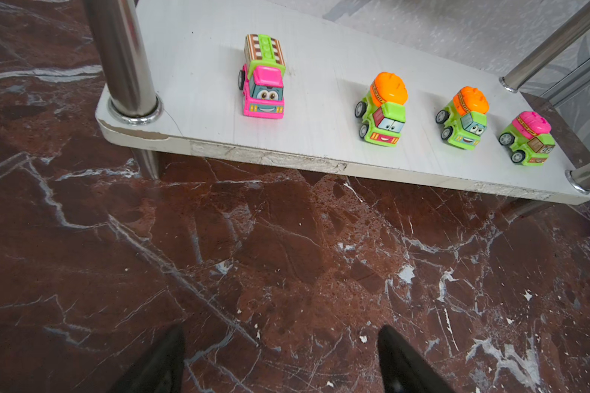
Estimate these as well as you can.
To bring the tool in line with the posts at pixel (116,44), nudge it left.
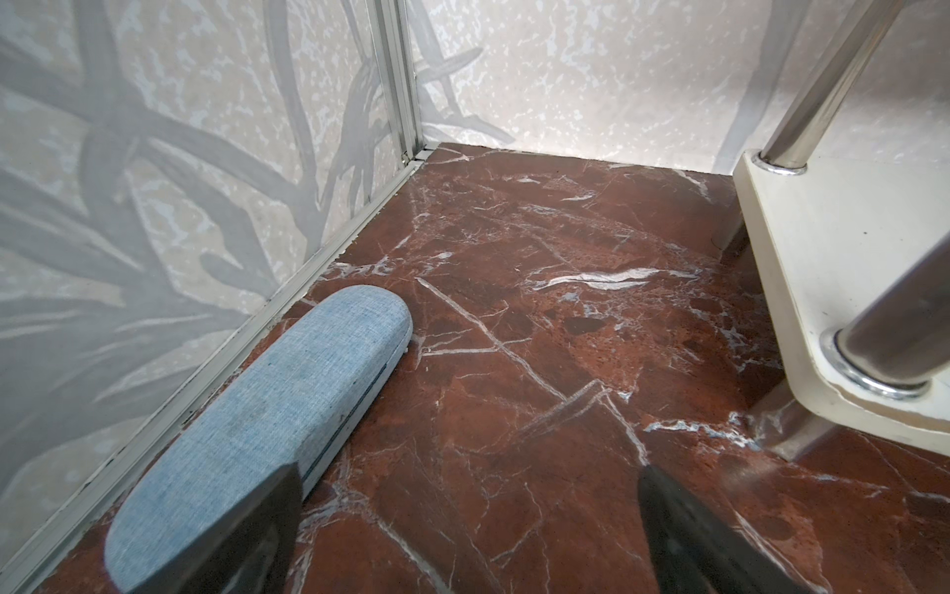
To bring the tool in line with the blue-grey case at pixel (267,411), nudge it left.
